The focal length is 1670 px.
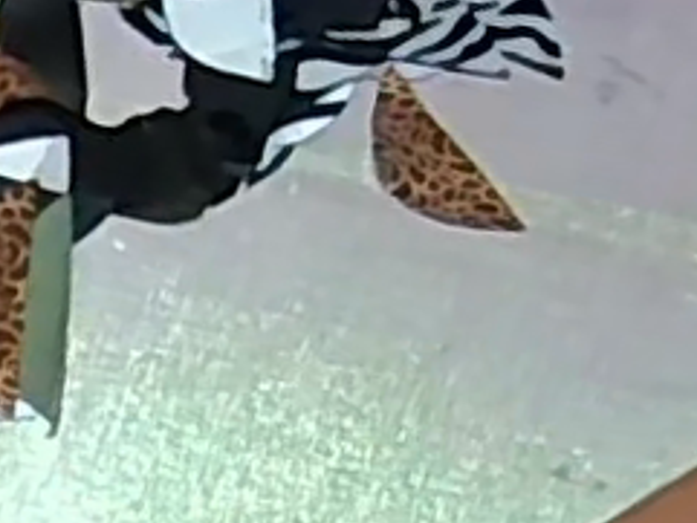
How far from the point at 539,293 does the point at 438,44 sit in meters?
0.13

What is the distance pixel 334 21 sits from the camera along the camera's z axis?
0.80 meters

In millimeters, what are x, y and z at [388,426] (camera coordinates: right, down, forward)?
(17, 72, 727)

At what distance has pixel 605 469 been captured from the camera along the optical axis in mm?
728

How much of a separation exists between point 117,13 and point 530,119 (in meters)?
0.20

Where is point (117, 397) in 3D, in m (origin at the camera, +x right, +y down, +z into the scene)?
(-0.100, 0.059, 0.714)

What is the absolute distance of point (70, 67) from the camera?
76.6 centimetres

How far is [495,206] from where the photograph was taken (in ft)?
2.55

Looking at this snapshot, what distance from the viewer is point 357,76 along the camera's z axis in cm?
79.7

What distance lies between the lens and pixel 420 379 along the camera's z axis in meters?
0.74

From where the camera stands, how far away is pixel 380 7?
31.99 inches

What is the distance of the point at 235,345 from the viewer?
733 millimetres

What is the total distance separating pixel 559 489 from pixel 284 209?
0.17 m

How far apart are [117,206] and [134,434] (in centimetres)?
10.6

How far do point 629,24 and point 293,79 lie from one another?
0.553ft

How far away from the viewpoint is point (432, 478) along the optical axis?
2.356ft

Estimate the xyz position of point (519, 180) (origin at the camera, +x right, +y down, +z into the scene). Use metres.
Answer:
(0.079, -0.038, 0.784)

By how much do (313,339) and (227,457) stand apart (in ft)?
0.23
